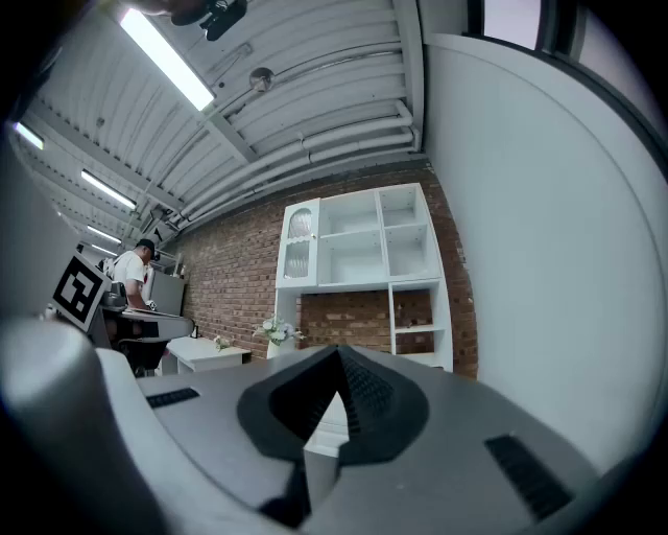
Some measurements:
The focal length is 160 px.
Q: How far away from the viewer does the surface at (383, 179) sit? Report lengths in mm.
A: 1337 mm or so.
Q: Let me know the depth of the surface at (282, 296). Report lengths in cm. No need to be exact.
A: 101 cm from the camera.
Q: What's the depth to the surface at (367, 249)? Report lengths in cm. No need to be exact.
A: Close to 112 cm.
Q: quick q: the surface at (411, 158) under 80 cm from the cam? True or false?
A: False
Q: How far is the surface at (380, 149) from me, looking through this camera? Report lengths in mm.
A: Its depth is about 1252 mm.
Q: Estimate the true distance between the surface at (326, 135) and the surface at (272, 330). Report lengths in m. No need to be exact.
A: About 1.50 m.
